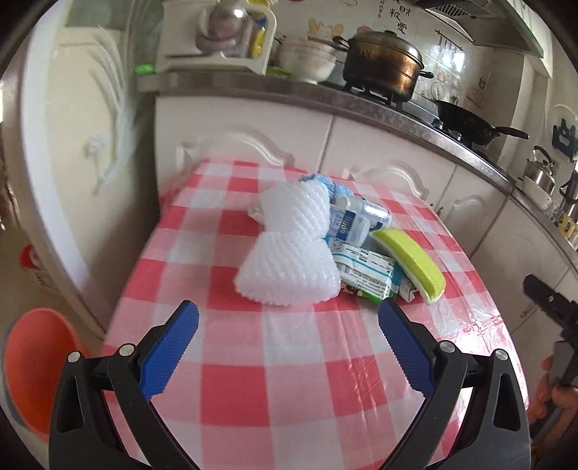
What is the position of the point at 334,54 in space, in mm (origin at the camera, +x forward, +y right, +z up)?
(350, 94, 398)

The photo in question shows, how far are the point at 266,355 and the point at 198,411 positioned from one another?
0.266ft

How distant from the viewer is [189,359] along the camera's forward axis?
0.157 metres

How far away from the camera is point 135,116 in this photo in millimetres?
387

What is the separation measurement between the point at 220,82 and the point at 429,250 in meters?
0.517

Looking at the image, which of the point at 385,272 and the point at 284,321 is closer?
the point at 284,321

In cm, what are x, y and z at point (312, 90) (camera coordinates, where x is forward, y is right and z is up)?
(36.8, 4.4, 29.3)

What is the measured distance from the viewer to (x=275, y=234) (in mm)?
217

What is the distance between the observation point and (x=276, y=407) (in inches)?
5.62

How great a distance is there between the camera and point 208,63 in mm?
316

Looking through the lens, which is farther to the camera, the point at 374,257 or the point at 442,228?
the point at 442,228

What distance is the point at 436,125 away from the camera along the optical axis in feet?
1.684

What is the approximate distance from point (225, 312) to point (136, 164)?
52.4 centimetres

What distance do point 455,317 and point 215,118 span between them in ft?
1.882

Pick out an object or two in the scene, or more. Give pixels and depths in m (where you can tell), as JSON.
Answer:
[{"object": "red-checked table", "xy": [289, 380], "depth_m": 0.164}, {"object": "orange bucket", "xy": [36, 365]}, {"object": "yellow-green sponge", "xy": [412, 264], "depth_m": 0.246}]

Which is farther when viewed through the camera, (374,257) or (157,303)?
(374,257)

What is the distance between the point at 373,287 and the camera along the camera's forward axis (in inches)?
9.32

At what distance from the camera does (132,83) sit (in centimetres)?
31.1
